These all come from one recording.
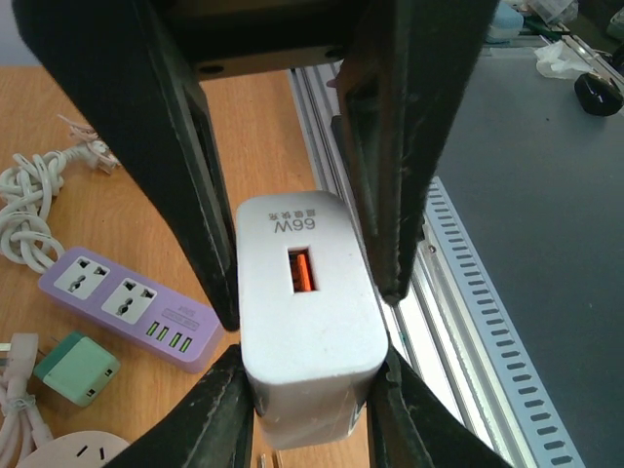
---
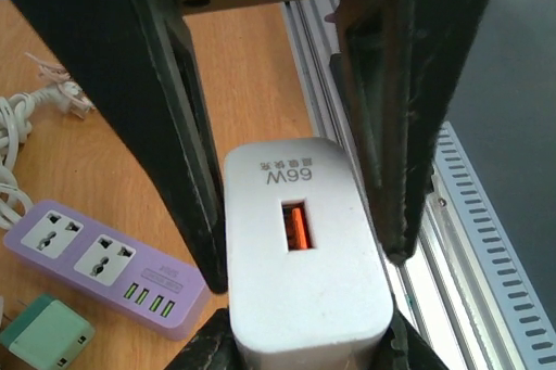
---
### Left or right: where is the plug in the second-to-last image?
left

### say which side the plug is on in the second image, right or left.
left

